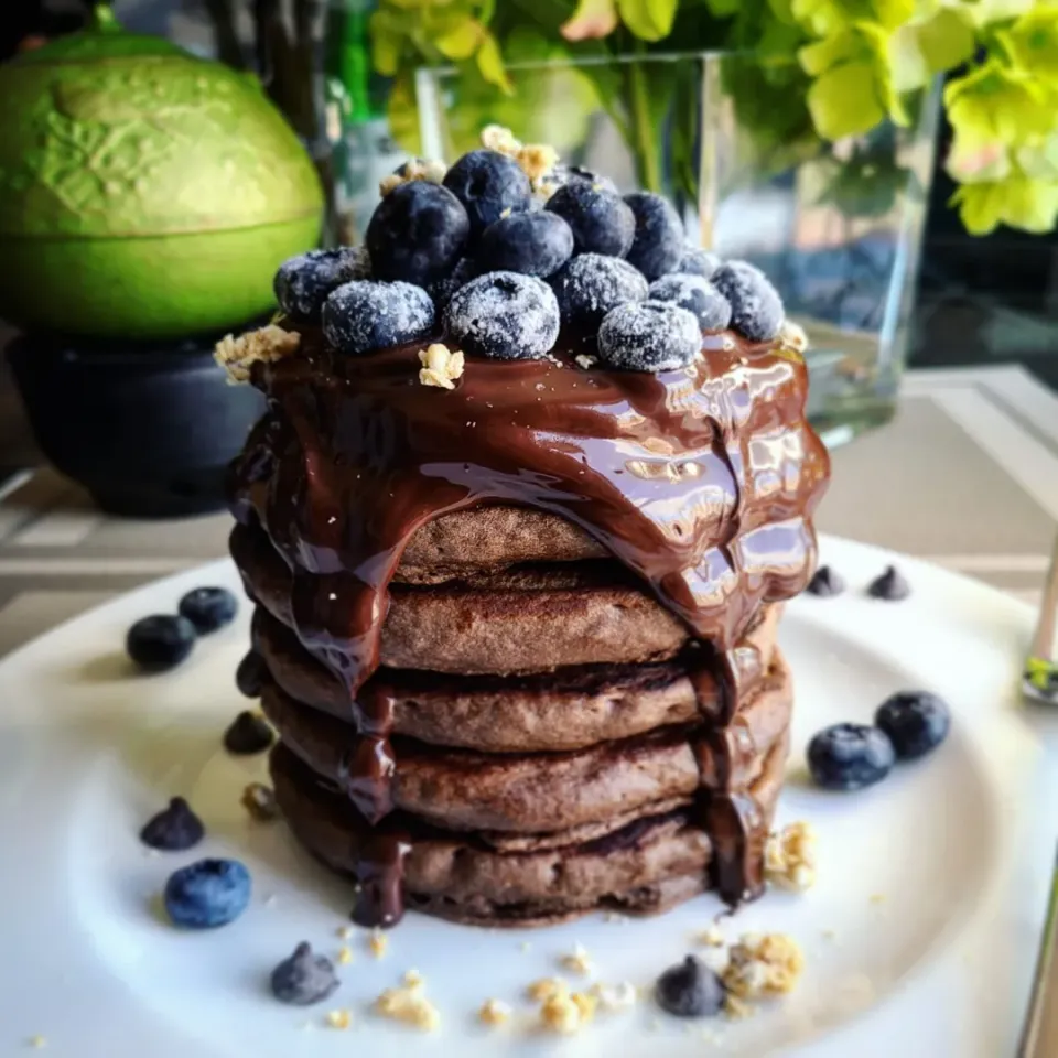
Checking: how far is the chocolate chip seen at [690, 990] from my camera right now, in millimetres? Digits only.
223
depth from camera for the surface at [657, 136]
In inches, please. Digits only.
14.7
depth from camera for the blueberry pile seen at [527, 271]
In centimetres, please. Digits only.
23.2
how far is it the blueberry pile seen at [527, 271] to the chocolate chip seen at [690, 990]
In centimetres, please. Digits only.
10.2
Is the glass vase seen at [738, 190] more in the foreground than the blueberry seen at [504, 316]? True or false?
false
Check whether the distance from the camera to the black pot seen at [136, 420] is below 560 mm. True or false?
true
